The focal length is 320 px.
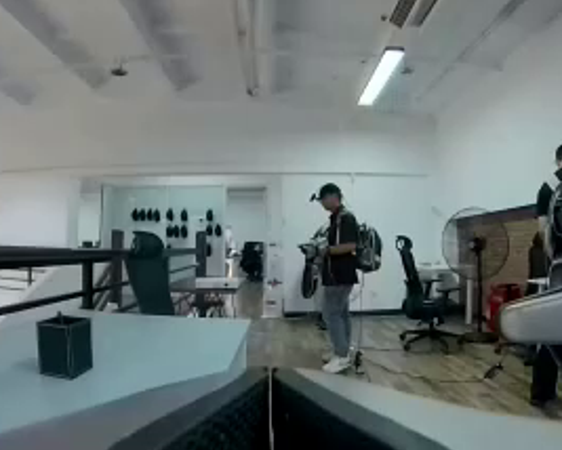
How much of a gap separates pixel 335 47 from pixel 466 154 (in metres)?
2.474

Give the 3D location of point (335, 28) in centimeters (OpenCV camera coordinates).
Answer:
(67.2, -236.6, 343.2)

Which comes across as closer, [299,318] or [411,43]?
[411,43]

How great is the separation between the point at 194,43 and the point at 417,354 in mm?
4685

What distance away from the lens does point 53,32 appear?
3.388m

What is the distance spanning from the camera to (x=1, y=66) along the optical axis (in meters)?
3.704

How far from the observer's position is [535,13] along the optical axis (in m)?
2.457

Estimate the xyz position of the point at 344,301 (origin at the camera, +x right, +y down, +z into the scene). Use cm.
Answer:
(54.8, 66.8, 270.5)

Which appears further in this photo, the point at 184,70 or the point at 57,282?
the point at 184,70

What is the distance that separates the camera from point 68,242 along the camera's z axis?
487.7 centimetres

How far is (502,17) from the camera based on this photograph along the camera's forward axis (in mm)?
2613

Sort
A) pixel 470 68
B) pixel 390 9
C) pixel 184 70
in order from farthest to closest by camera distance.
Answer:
pixel 184 70
pixel 470 68
pixel 390 9

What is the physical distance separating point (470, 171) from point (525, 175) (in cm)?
106.3

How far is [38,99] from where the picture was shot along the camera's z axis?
16.065ft

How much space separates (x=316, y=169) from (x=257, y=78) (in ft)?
5.517

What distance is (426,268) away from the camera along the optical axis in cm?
412.9

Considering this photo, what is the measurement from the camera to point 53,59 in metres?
3.883

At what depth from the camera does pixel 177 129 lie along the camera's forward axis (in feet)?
16.589

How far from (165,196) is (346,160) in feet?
13.012

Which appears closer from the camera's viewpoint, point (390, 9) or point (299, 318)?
point (390, 9)

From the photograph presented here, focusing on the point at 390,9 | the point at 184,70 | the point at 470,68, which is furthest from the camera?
the point at 184,70

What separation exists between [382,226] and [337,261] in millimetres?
2547

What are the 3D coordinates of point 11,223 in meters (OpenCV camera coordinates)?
(-4.947, 0.013, 4.791)
